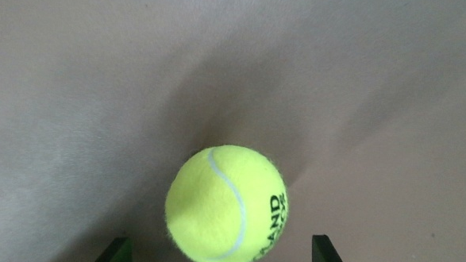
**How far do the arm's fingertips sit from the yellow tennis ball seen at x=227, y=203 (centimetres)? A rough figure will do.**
The distance separating the yellow tennis ball seen at x=227, y=203 from the fingertips is 3 centimetres.

